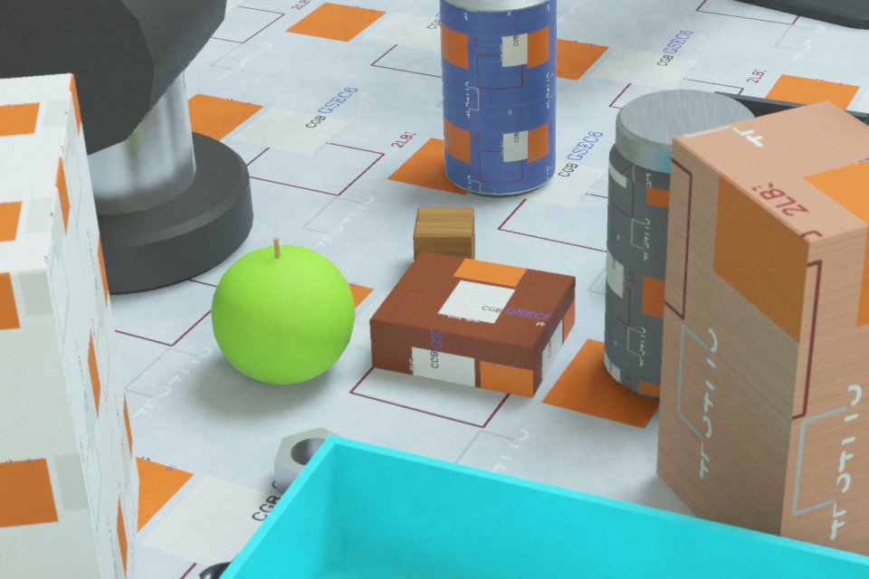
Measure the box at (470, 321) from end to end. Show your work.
Actual span ≈ 9.3 cm
Edge pixels: (381, 304), (565, 339)
Apparent span = √((565 - 381)² + (339 - 304)²) = 187 px
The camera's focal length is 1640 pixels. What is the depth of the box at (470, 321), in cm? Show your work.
Distance = focal length · actual span / apparent span = 1640 · 9.3 / 187 = 81.6 cm
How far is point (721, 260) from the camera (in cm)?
63.4
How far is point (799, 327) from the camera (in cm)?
59.4
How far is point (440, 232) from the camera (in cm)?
86.6
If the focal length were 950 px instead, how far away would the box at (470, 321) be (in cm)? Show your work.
Distance = focal length · actual span / apparent span = 950 · 9.3 / 187 = 47.2 cm
